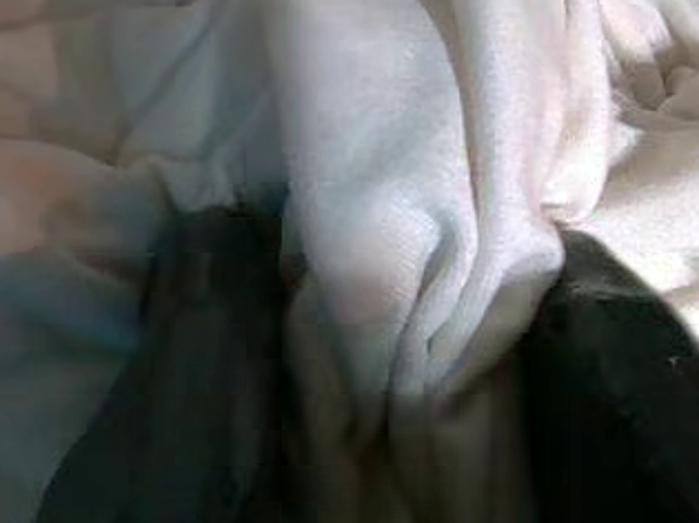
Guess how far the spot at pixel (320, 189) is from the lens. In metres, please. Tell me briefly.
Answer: The spot at pixel (320, 189) has a depth from the camera of 0.074 metres.
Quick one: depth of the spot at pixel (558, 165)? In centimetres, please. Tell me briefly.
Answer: From the lens, the spot at pixel (558, 165) is about 8.2 centimetres away.
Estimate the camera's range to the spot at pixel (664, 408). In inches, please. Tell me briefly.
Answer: The distance from the camera to the spot at pixel (664, 408) is 2.6 inches.
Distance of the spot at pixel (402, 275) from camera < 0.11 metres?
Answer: Yes
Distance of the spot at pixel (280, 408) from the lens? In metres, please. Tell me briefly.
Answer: Looking through the camera, the spot at pixel (280, 408) is about 0.072 metres away.
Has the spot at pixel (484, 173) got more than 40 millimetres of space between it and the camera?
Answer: Yes
